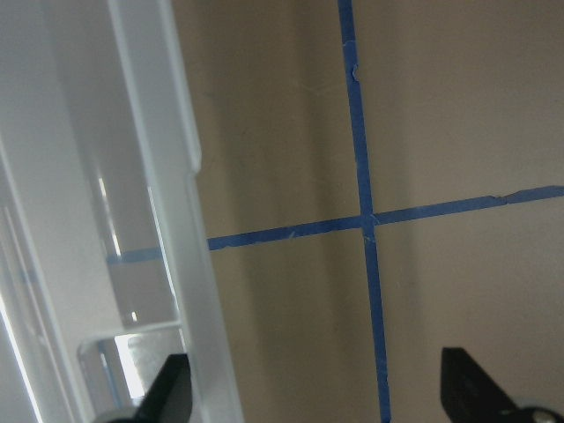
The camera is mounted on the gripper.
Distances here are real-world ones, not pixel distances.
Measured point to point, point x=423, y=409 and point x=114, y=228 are 320 millimetres apart.
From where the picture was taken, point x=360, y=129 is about 319 millimetres away.
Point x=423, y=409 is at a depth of 382 millimetres.
